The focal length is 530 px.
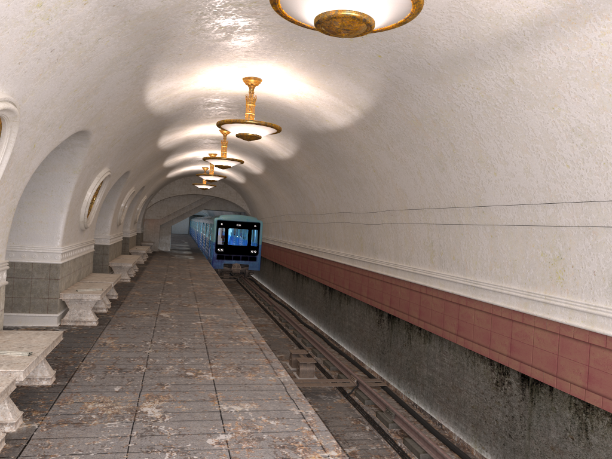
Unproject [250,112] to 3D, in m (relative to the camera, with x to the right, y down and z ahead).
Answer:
(-0.85, -1.80, 8.13)

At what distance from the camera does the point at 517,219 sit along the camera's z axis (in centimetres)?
599

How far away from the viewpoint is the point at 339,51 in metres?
6.40

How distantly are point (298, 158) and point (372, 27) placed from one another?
9494 millimetres

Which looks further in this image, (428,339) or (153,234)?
(153,234)

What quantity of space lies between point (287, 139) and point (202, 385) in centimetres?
730

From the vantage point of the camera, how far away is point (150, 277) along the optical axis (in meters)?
15.8

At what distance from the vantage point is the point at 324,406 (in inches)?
343

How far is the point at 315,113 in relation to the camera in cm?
921

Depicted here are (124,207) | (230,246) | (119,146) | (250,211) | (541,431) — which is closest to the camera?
(541,431)

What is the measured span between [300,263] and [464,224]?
32.8ft

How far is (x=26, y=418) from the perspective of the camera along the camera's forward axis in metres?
4.52

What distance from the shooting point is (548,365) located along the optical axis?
219 inches

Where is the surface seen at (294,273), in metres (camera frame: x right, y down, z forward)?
(-0.40, 1.50, 18.09)

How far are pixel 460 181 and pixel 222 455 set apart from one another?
14.9 ft

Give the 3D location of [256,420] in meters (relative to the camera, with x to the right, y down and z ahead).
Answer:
(-0.45, 1.73, 4.81)

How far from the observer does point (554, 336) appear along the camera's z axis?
5.49m

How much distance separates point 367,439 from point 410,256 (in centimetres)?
304

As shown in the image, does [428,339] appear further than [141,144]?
No

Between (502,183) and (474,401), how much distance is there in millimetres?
2962

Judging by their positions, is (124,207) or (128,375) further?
(124,207)

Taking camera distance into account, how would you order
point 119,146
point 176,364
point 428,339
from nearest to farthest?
point 176,364, point 428,339, point 119,146

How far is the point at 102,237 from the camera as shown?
14.0 meters
